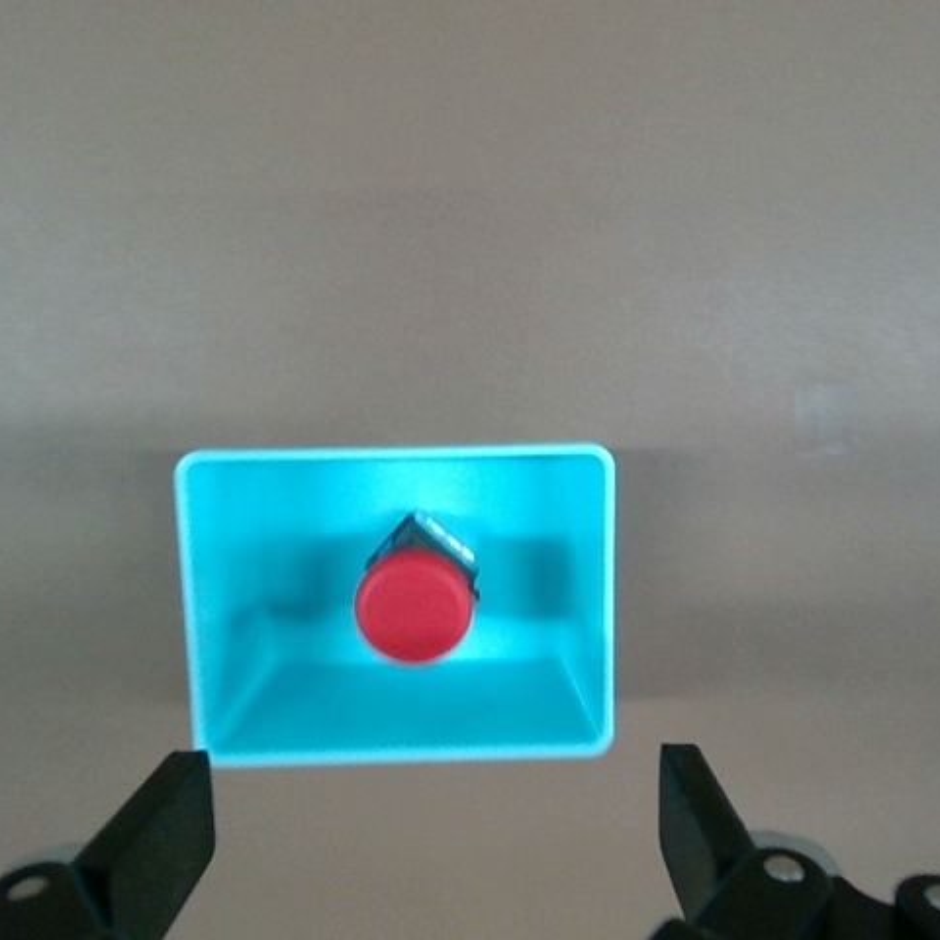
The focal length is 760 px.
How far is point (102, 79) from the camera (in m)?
0.296
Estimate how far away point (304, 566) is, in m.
0.322
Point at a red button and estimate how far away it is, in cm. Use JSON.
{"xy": [414, 598], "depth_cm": 24.4}
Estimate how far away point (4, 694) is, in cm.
32.6
